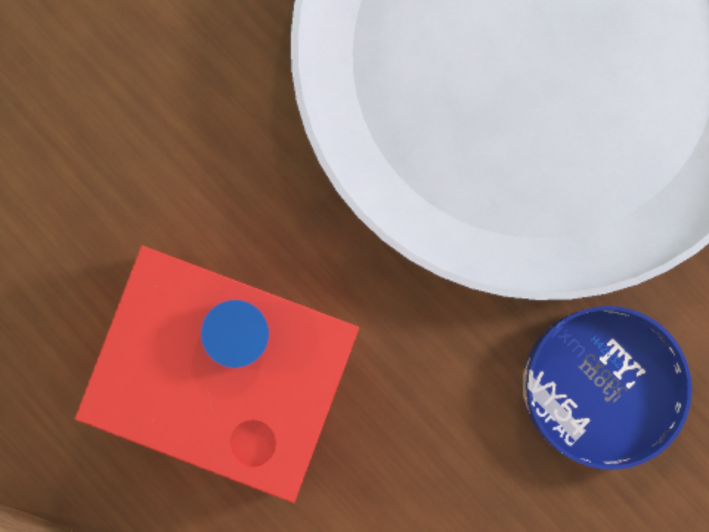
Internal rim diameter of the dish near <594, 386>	65 millimeters
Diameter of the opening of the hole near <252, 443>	18 millimeters
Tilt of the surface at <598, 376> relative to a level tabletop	0°
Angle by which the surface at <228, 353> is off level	0°
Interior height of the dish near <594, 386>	10 millimeters
